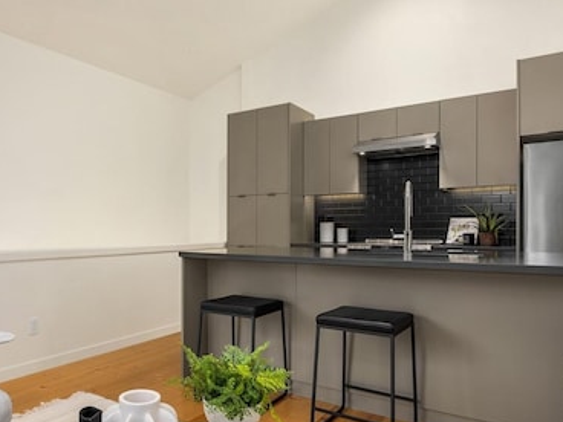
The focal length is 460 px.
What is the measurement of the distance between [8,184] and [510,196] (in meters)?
4.39

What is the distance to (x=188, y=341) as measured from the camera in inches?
121

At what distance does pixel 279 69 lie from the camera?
5409 millimetres

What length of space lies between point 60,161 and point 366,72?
10.5ft

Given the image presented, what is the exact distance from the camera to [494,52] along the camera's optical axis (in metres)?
4.51

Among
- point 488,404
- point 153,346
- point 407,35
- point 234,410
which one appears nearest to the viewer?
point 234,410

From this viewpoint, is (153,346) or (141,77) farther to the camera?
(141,77)

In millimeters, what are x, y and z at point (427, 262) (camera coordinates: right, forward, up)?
(644, 2244, -238)

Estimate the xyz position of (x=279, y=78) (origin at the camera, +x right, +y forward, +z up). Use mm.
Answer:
(-65, 5405, 1507)

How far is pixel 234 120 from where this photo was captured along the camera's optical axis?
5157mm

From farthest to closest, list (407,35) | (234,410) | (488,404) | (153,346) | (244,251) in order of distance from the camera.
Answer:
(407,35)
(153,346)
(244,251)
(488,404)
(234,410)

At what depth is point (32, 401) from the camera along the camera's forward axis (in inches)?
104

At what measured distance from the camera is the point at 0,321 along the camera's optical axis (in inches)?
118

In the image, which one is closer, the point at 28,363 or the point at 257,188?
the point at 28,363

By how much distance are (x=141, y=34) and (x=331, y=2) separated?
2093 mm

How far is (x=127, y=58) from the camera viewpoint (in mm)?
4525

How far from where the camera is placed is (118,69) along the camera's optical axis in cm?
461

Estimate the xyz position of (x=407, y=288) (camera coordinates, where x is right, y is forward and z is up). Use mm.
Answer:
(661, 2651, -425)

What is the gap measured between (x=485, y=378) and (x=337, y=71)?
358cm

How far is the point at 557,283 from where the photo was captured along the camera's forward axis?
235cm

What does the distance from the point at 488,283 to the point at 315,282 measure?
2.98 feet

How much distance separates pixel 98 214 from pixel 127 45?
1.68 meters

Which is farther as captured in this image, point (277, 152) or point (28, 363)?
point (277, 152)
